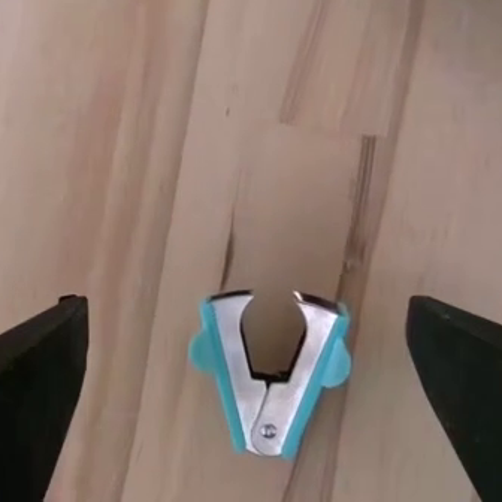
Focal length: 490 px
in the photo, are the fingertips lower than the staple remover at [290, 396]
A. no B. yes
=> A.
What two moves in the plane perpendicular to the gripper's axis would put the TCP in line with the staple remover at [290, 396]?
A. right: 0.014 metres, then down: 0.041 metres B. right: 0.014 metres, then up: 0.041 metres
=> A.
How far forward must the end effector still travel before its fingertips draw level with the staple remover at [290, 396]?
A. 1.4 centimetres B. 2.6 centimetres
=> B.
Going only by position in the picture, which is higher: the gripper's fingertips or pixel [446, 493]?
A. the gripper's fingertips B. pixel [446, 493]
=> A.
